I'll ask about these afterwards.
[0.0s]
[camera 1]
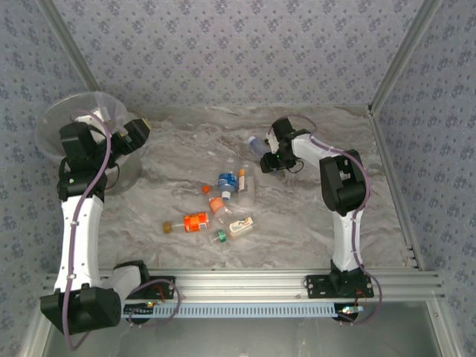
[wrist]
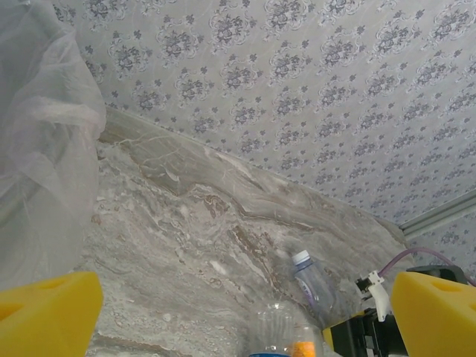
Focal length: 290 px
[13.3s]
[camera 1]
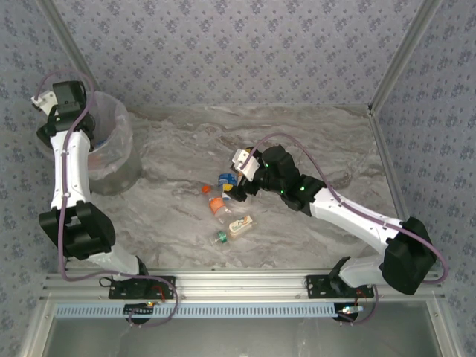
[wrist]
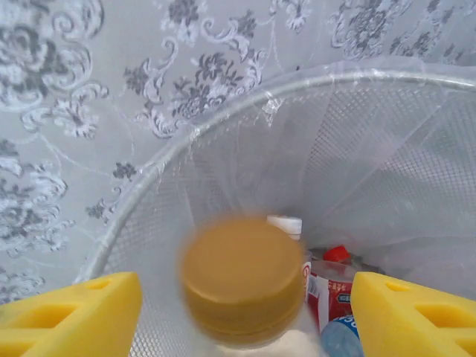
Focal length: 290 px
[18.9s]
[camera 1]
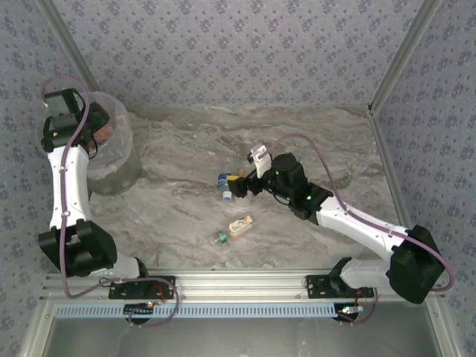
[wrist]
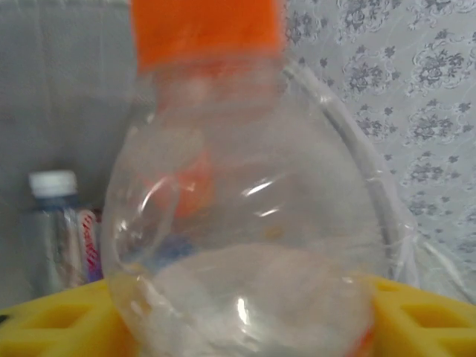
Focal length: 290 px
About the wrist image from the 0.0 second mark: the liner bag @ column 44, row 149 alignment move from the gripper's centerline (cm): 9 left / 3 up
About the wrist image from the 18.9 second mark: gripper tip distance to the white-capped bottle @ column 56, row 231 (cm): 20
